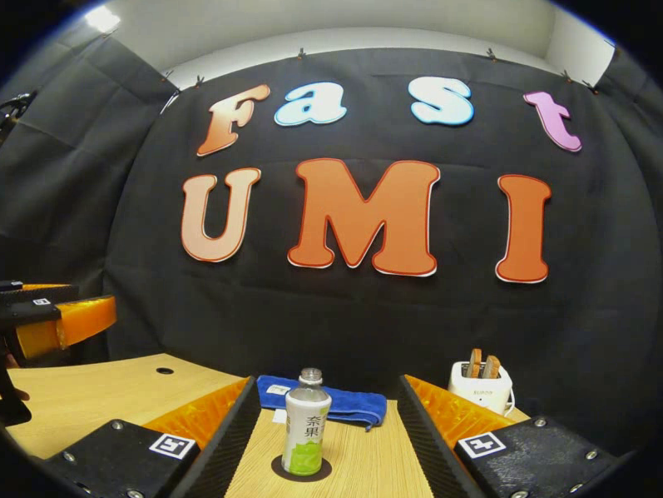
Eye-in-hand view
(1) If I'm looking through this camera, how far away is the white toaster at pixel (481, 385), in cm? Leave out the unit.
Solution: 36.2
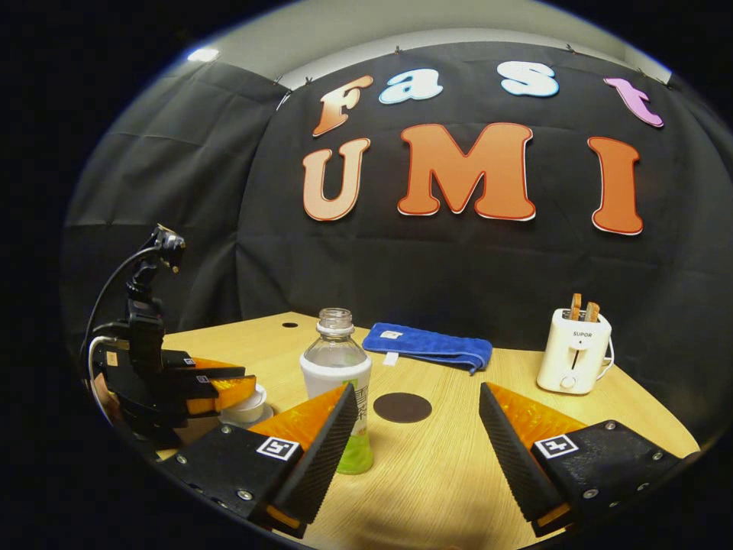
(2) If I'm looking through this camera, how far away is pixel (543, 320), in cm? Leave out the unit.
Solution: 47.5
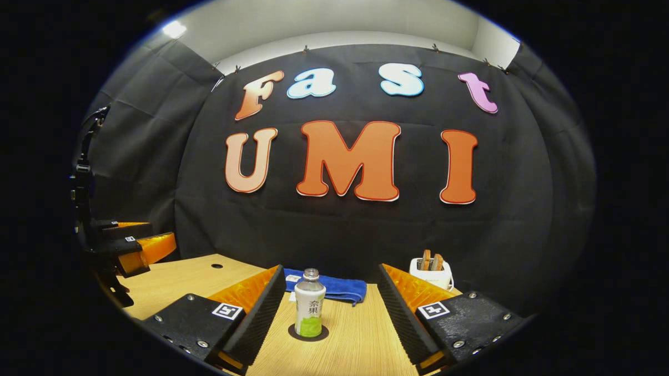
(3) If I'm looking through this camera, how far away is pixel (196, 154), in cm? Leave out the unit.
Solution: 77.7
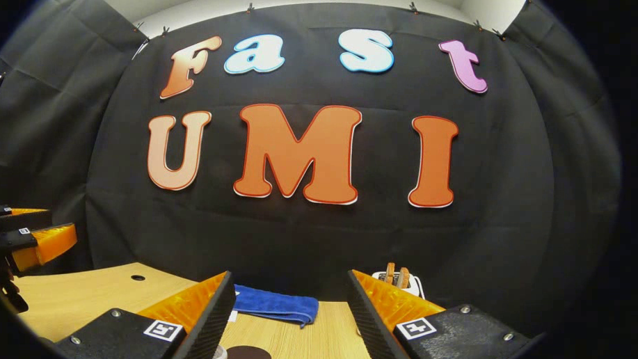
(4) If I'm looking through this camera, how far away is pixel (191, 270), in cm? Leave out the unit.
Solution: 61.8
